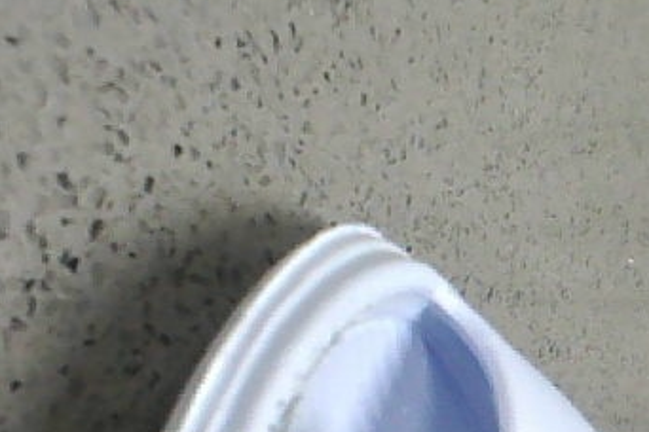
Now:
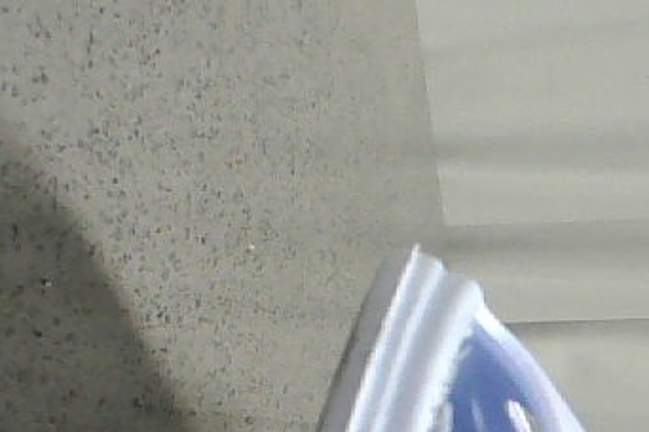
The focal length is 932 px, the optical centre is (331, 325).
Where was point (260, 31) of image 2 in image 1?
[632, 25]
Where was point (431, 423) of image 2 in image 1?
moved
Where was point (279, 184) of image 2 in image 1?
out of view
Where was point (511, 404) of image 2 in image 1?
moved
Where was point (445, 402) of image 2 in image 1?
moved
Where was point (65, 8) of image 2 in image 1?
[460, 46]
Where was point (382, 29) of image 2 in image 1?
out of view
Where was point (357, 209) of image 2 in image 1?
out of view
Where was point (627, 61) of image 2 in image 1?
out of view
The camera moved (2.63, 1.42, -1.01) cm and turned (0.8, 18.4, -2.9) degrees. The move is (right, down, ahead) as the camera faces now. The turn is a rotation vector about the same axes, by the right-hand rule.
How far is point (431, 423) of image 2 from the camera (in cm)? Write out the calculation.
Same point in image 1: it moved, so can't triangulate
Depth by eye ≈ 10.5 cm
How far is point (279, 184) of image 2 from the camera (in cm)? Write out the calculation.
Same point in image 1: out of view, so can't triangulate
Depth by eye ≈ 37.2 cm
